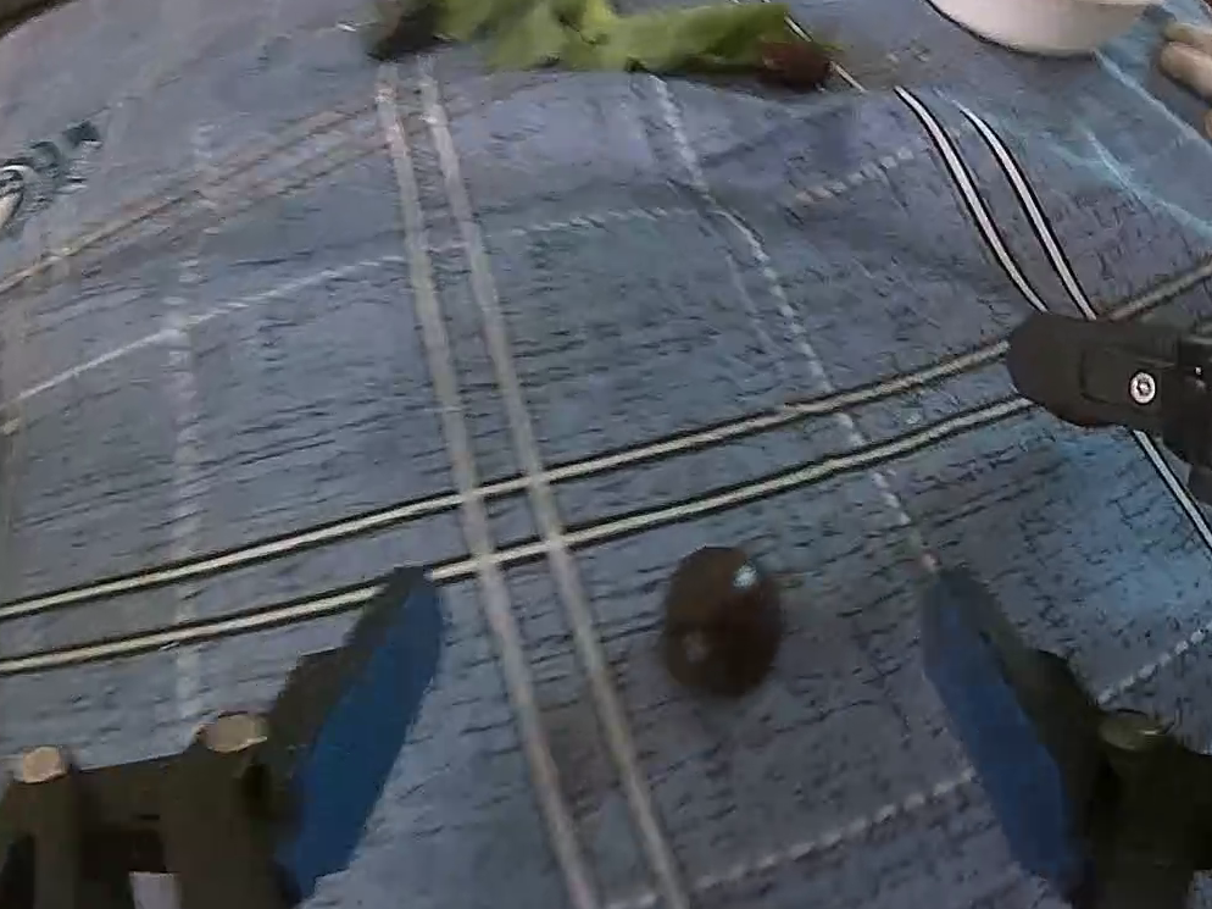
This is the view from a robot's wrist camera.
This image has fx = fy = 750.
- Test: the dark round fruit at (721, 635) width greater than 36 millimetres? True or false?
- False.
